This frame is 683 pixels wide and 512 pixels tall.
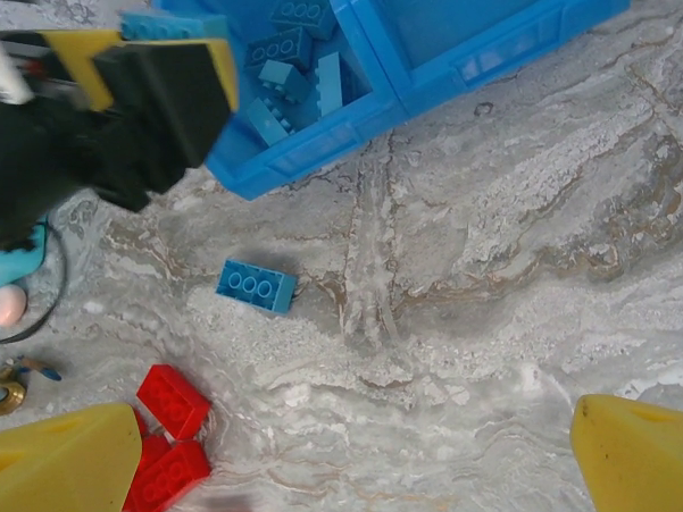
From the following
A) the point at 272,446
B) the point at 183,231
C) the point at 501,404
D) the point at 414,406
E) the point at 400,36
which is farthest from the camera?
the point at 183,231

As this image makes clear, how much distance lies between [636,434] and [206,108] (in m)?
0.205

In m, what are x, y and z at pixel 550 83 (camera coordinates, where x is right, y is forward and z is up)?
(0.150, 0.311, 0.124)

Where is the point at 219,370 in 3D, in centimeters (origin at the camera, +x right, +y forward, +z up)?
(-10.5, 38.4, -9.9)

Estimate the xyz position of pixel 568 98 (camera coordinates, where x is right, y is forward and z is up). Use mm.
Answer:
(158, 303, 110)

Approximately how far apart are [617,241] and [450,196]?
112mm

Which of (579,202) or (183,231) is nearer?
(579,202)

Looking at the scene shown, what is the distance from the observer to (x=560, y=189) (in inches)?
11.49

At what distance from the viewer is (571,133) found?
29.7 centimetres

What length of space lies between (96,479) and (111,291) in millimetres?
439

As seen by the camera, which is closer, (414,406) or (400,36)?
(414,406)

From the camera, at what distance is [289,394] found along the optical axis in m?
0.349

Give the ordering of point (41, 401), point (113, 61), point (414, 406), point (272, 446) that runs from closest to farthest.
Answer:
point (113, 61) → point (414, 406) → point (272, 446) → point (41, 401)

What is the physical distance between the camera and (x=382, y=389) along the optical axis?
0.316 metres

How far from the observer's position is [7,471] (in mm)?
66

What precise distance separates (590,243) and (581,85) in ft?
0.373

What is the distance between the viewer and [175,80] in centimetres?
19.4

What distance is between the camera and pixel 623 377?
0.829 ft

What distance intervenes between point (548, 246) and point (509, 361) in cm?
7.9

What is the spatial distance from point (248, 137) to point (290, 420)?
24.0 centimetres

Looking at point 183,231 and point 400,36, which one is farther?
point 183,231

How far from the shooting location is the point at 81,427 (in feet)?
0.259

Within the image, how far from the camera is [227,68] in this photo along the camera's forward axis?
217mm
